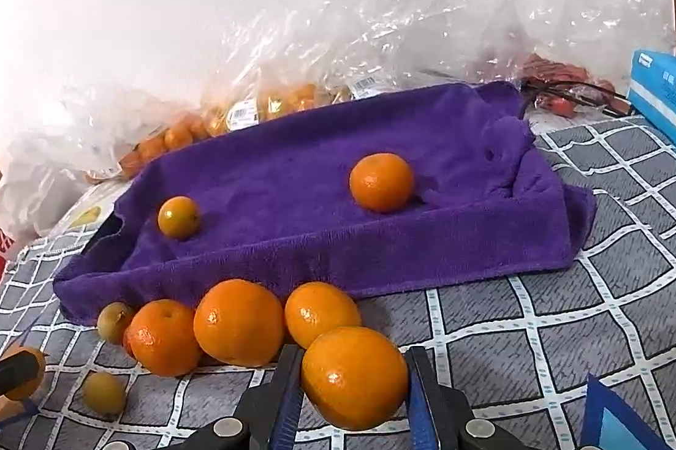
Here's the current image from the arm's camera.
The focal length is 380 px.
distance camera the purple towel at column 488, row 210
165 millimeters.

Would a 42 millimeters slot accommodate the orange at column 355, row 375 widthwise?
Yes.

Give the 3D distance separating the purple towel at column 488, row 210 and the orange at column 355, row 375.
105 millimeters.

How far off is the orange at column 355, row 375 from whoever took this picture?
100 millimeters.

